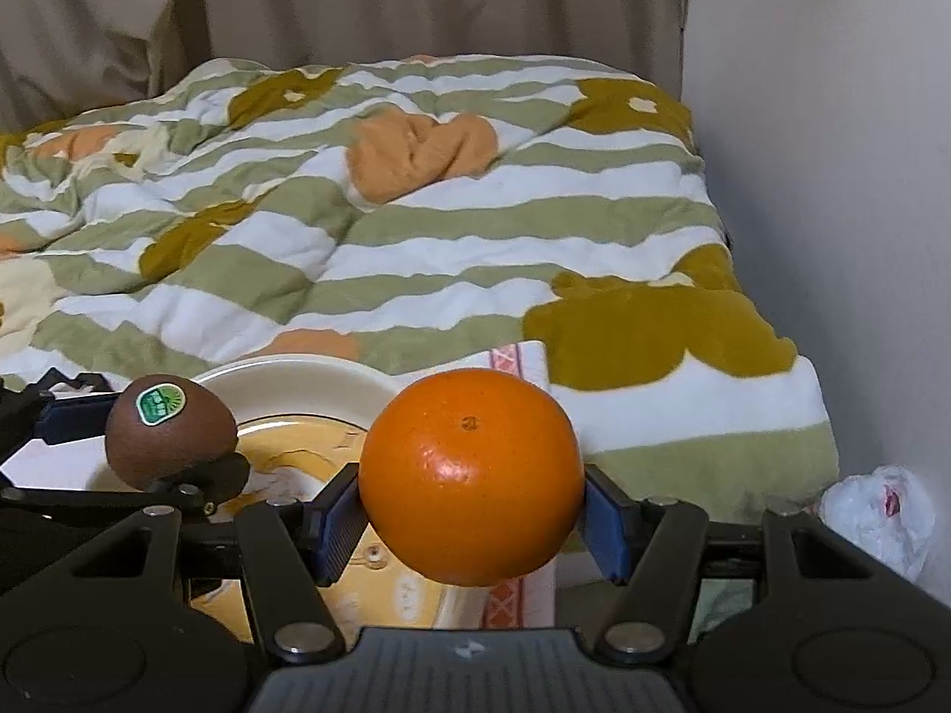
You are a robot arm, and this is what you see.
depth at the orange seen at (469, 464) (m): 0.111
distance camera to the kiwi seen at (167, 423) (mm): 196
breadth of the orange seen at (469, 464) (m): 0.049
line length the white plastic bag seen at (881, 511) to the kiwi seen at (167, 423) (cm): 63.1
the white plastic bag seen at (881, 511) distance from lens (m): 0.458
